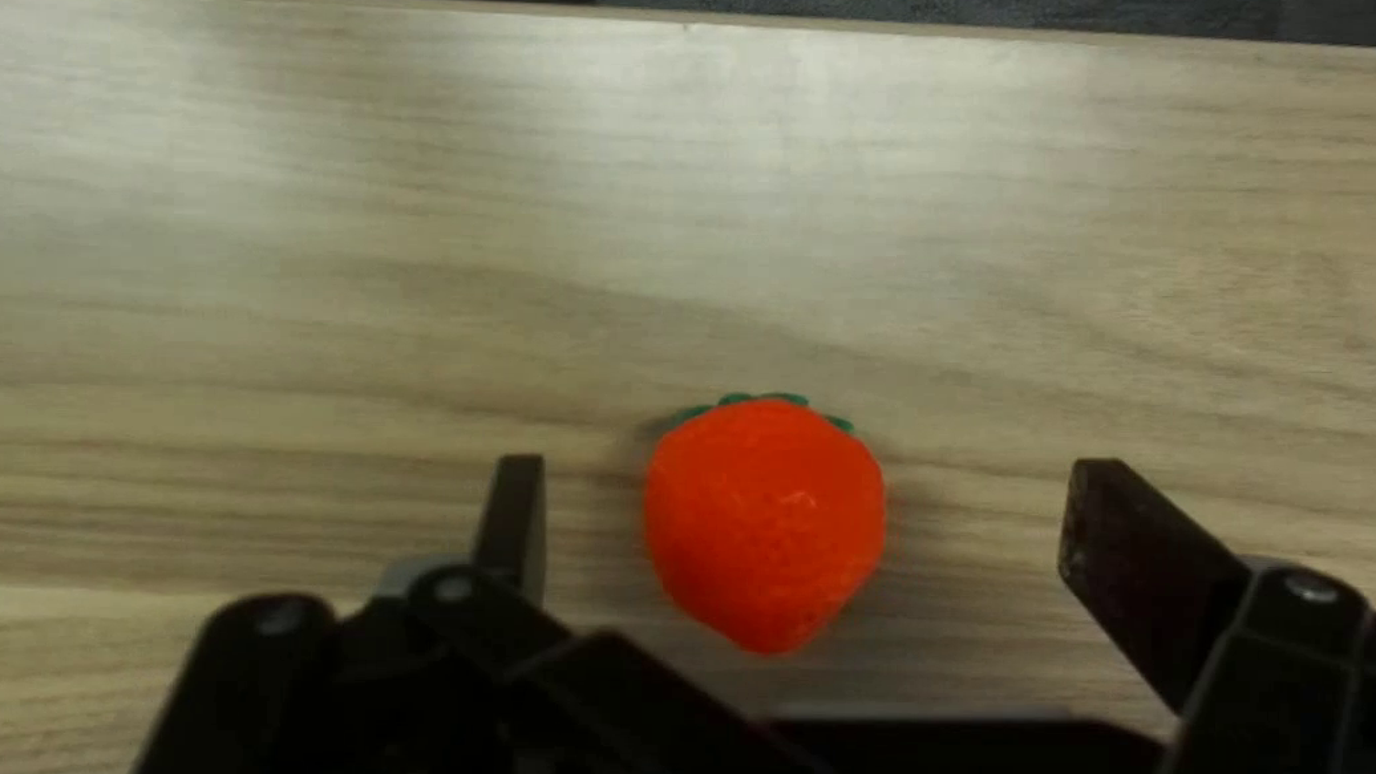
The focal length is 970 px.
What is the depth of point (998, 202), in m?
0.209
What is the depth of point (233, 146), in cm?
19.9
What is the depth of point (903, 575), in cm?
21.3
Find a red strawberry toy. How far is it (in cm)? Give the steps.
Position in the image: (767, 523)
Opposite edges: (763, 394), (763, 653)
Size in pixels = 653 - 394 = 259 px
Actual size: about 4.6 cm
Distance from the camera = focal length * actual size / size in pixels = 970 * 4.6 / 259 = 17.2 cm
